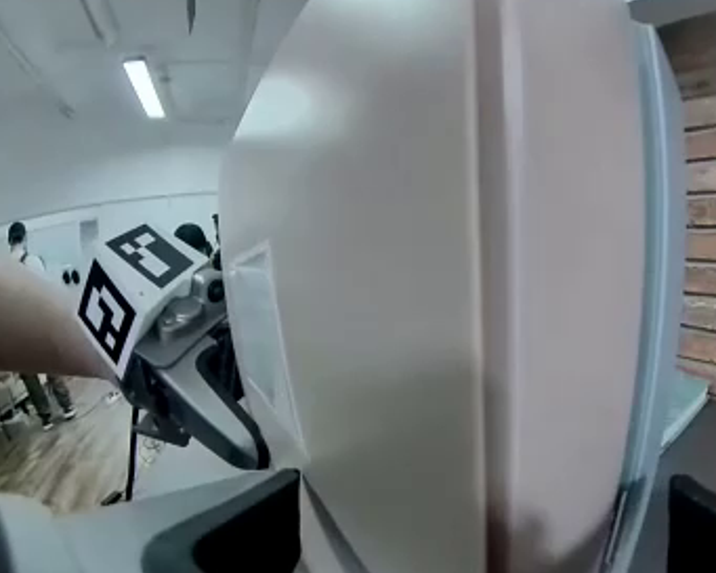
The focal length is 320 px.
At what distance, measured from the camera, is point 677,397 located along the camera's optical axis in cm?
28.2

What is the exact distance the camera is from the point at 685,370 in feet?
1.11

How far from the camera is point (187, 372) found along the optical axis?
204mm

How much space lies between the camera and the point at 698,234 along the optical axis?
0.32m

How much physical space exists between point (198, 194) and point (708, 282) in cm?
503.6

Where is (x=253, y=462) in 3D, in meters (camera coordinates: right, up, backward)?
(-0.063, -0.094, -0.169)

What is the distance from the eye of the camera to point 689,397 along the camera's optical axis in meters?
0.27

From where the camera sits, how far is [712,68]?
0.26 meters

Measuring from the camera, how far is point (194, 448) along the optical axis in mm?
490

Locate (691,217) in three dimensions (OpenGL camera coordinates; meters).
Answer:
(0.527, 0.141, -0.332)

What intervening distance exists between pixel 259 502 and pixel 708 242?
633 millimetres

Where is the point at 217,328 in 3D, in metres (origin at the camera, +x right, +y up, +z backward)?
(-0.107, -0.029, -0.249)

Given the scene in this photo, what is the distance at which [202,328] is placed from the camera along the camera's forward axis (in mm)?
239

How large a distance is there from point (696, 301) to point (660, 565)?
1.453ft

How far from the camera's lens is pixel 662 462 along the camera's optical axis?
0.22 metres
